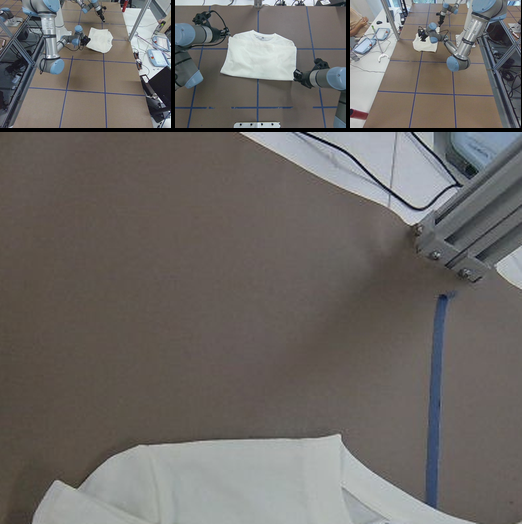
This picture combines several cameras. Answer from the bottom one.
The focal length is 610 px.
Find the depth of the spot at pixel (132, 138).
~0.439m
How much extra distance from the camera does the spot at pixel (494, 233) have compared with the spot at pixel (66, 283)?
~0.133m
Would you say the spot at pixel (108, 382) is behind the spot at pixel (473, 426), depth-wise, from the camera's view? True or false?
False
